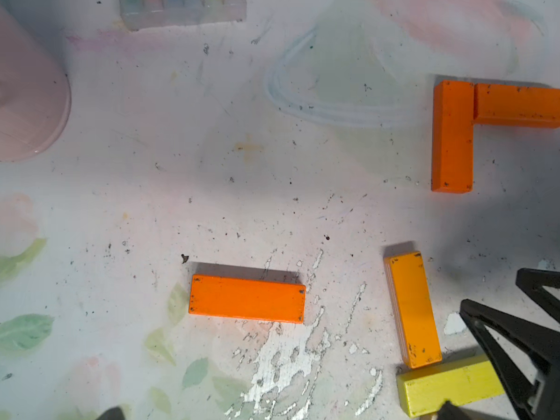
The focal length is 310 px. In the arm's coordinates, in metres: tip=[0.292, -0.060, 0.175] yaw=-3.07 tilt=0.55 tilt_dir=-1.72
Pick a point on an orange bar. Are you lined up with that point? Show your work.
Orange bar: pixel (454, 92)
Where the gripper would land: (254, 316)
Gap right in the image ≈ 0.170 m
Gap up in the image ≈ 0.174 m
Image right, in the arm's axes = (cos(yaw), sin(yaw)) = (cos(-3.07), sin(-3.07)) = (-0.997, -0.072)
Image up, in the arm's axes = (-sin(yaw), cos(yaw)) = (0.072, -0.997)
Move = gap right × image right + gap up × image up = 0.170 × (-0.997, -0.072) + 0.174 × (0.072, -0.997) = (-0.157, -0.186) m
Goal = tip + move = (0.292, -0.060) + (-0.157, -0.186) = (0.135, -0.246) m
Distance to move = √((-0.157)² + (-0.186)²) = 0.243 m
Lined up (within 0.02 m)? 0.243 ≥ 0.02, so no
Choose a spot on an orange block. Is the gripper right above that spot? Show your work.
Orange block: pixel (229, 298)
Where the gripper would land: (254, 316)
Gap right in the image ≈ -0.019 m
Gap up in the image ≈ 0.013 m
Image right, in the arm's axes = (cos(yaw), sin(yaw)) = (cos(-3.07), sin(-3.07)) = (-0.997, -0.072)
Image up, in the arm's axes = (-sin(yaw), cos(yaw)) = (0.072, -0.997)
Move = gap right × image right + gap up × image up = -0.019 × (-0.997, -0.072) + 0.013 × (0.072, -0.997) = (0.020, -0.012) m
Goal = tip + move = (0.292, -0.060) + (0.020, -0.012) = (0.312, -0.072) m
Distance to move = √(0.020² + (-0.012)²) = 0.023 m
Lined up (within 0.02 m)? 0.023 ≥ 0.02, so no
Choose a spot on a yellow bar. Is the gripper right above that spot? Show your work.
Yellow bar: pixel (463, 381)
Where the gripper would land: (254, 316)
Gap right in the image ≈ 0.174 m
Gap up in the image ≈ -0.054 m
Image right, in the arm's axes = (cos(yaw), sin(yaw)) = (cos(-3.07), sin(-3.07)) = (-0.997, -0.072)
Image up, in the arm's axes = (-sin(yaw), cos(yaw)) = (0.072, -0.997)
Move = gap right × image right + gap up × image up = 0.174 × (-0.997, -0.072) + (-0.054) × (0.072, -0.997) = (-0.177, 0.041) m
Goal = tip + move = (0.292, -0.060) + (-0.177, 0.041) = (0.115, -0.019) m
Distance to move = √((-0.177)² + 0.041²) = 0.182 m
Lined up (within 0.02 m)? 0.182 ≥ 0.02, so no
